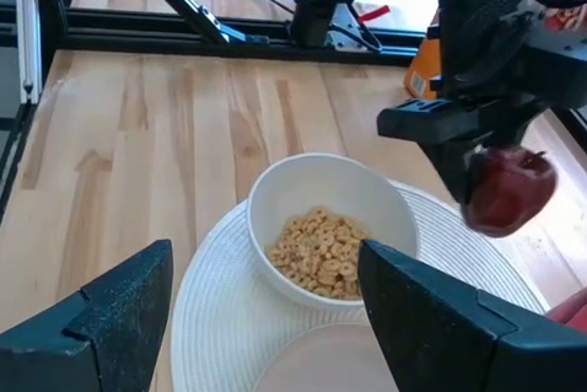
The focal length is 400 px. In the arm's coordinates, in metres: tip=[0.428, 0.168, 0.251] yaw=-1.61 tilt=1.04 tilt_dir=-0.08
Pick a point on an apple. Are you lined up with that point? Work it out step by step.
Apple: pixel (511, 189)
Going straight down, the gripper lands: below the image
Offset right in the image ≈ 0.204 m
Offset up in the image ≈ 0.140 m
Image right, in the arm's axes = (cos(yaw), sin(yaw)) = (cos(-1.61), sin(-1.61)) = (-0.039, -0.999)
Image up, in the arm's axes = (-sin(yaw), cos(yaw)) = (0.999, -0.039)
Move = offset right × image right + offset up × image up = 0.204 × (-0.039, -0.999) + 0.140 × (0.999, -0.039) = (0.132, -0.209) m
Target = tip + move = (0.428, 0.168) + (0.132, -0.209) = (0.560, -0.041) m
Distance to move = √(0.132² + (-0.209)²) = 0.247 m
Lined up (within 0.02 m)? 0.247 ≥ 0.02, so no
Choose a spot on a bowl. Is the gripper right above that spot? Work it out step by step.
Bowl: pixel (330, 240)
Going straight down, the gripper lands: below the image
Offset right in the image ≈ 0.086 m
Offset up in the image ≈ 0.148 m
Image right, in the arm's axes = (cos(yaw), sin(yaw)) = (cos(-1.61), sin(-1.61)) = (-0.039, -0.999)
Image up, in the arm's axes = (-sin(yaw), cos(yaw)) = (0.999, -0.039)
Move = offset right × image right + offset up × image up = 0.086 × (-0.039, -0.999) + 0.148 × (0.999, -0.039) = (0.144, -0.092) m
Target = tip + move = (0.428, 0.168) + (0.144, -0.092) = (0.572, 0.076) m
Distance to move = √(0.144² + (-0.092)²) = 0.171 m
Lined up (within 0.02 m)? 0.171 ≥ 0.02, so no
